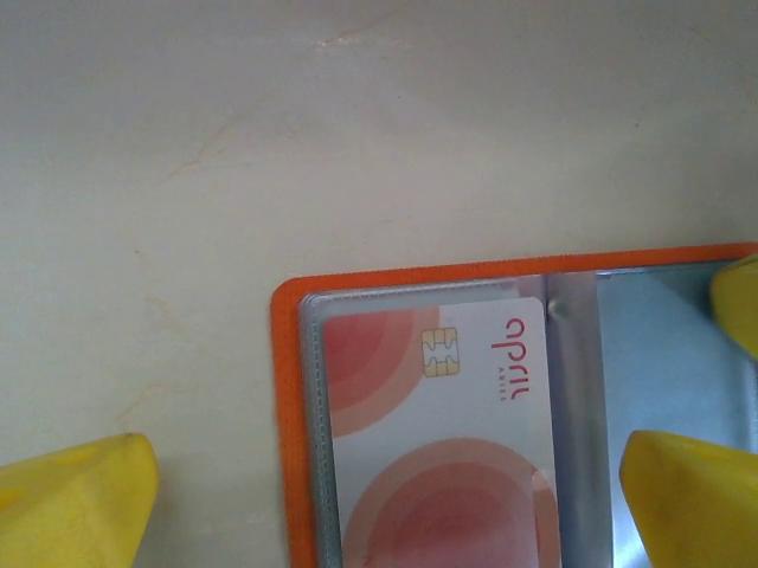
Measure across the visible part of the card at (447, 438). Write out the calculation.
Real span ~ 5.7 cm
Opposite edges: (333, 446), (551, 431)
Apparent span = sqrt((551 - 333)**2 + (446 - 431)**2) = 219 px
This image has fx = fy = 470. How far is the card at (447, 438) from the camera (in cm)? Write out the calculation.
Depth = focal length * real span / apparent span = 470 * 5.7 / 219 = 12.2 cm
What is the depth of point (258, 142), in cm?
11.5
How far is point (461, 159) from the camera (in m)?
0.124
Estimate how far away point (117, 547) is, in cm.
8.3
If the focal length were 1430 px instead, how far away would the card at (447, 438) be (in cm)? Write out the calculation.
Depth = focal length * real span / apparent span = 1430 * 5.7 / 219 = 37.2 cm
